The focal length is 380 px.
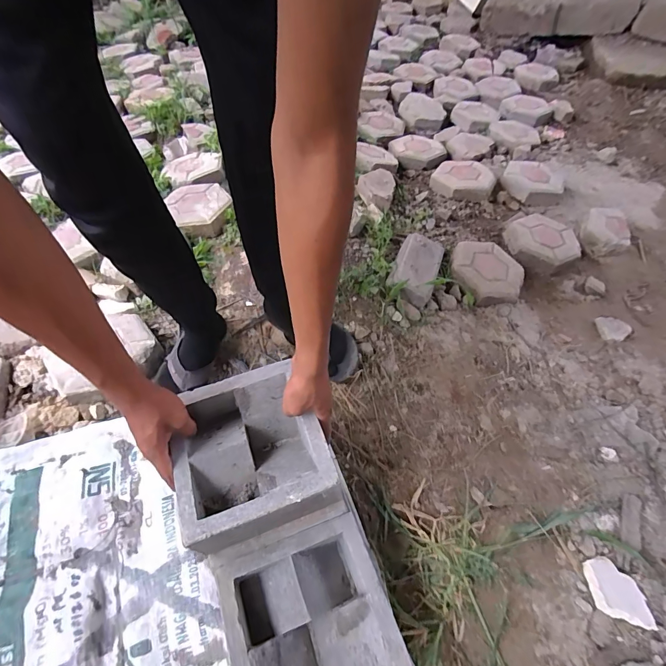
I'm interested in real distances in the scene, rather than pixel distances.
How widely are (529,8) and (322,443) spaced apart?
254.9 cm

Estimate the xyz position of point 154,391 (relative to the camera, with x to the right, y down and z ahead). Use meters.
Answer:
(-0.216, 0.071, 0.455)

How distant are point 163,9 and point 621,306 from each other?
97.63 inches

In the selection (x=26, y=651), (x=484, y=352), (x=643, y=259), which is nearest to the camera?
(x=26, y=651)

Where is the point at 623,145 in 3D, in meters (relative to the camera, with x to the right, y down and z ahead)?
(1.168, -0.754, 1.508)

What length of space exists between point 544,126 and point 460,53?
2.399ft

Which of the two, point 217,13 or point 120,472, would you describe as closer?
point 217,13

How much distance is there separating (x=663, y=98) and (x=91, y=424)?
2.484m

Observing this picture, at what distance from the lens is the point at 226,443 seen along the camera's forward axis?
50.8cm

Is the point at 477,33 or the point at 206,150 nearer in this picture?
the point at 206,150

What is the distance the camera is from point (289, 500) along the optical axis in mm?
458

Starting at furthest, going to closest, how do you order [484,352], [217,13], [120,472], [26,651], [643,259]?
1. [643,259]
2. [484,352]
3. [120,472]
4. [26,651]
5. [217,13]

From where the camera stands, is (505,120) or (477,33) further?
(477,33)

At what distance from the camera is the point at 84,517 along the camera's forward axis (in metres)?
0.620

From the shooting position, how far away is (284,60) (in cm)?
27.4

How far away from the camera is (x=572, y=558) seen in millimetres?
623

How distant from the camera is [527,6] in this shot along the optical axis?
1947 mm

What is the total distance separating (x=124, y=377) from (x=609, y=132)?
2.010 m

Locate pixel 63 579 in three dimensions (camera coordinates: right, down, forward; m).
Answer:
(-0.410, 0.376, 0.571)

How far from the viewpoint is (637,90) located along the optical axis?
1726mm

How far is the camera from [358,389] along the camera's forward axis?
77.4cm

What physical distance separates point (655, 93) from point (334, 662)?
240.8 cm

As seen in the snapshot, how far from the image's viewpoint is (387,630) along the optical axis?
1.528 feet
